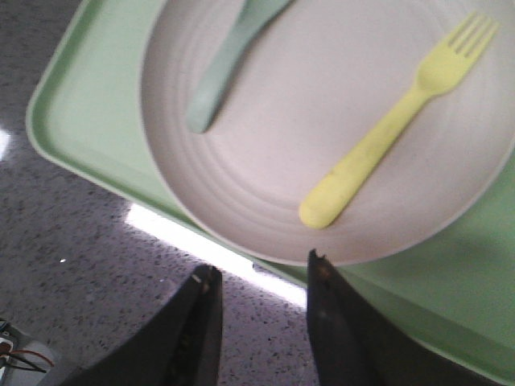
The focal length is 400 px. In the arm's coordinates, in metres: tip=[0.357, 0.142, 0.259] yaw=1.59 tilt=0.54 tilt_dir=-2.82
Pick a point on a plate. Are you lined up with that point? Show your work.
Plate: at (333, 62)
Going straight down, the gripper lands at: (298, 269)
Error right in the picture ≈ 0.026 m
Error up in the picture ≈ 0.131 m
Picture right, in the arm's axes = (cos(yaw), sin(yaw)) = (cos(1.59), sin(1.59)) = (-0.019, 1.000)
Picture up, in the arm's axes = (-sin(yaw), cos(yaw)) = (-1.000, -0.019)
Move = error right × picture right + error up × picture up = 0.026 × (-0.019, 1.000) + 0.131 × (-1.000, -0.019) = (-0.131, 0.024) m
Goal = tip + move = (0.357, 0.142) + (-0.131, 0.024) = (0.226, 0.166) m
Distance to move = √((-0.131)² + 0.024²) = 0.133 m
Lined up (within 0.02 m)? 0.133 ≥ 0.02, so no
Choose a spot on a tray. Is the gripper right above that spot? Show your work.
Tray: at (446, 289)
Going straight down, the gripper lands at: (298, 269)
Error right in the picture ≈ 0.083 m
Error up in the picture ≈ -0.015 m
Picture right, in the arm's axes = (cos(yaw), sin(yaw)) = (cos(1.59), sin(1.59)) = (-0.019, 1.000)
Picture up, in the arm's axes = (-sin(yaw), cos(yaw)) = (-1.000, -0.019)
Move = error right × picture right + error up × picture up = 0.083 × (-0.019, 1.000) + (-0.015) × (-1.000, -0.019) = (0.013, 0.083) m
Goal = tip + move = (0.357, 0.142) + (0.013, 0.083) = (0.370, 0.225) m
Distance to move = √(0.013² + 0.083²) = 0.084 m
Lined up (within 0.02 m)? 0.084 ≥ 0.02, so no
